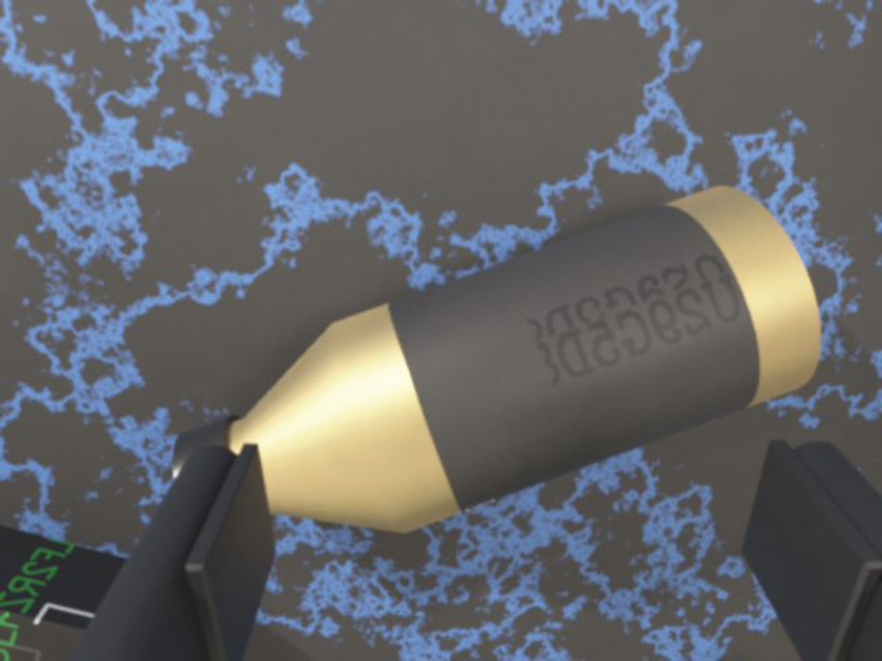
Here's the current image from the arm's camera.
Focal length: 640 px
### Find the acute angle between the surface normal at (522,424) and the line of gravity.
2 degrees

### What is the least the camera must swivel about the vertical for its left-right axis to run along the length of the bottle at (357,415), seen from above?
19 degrees

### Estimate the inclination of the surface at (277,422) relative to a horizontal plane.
54 degrees

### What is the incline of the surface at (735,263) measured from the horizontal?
37 degrees

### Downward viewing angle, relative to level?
73 degrees

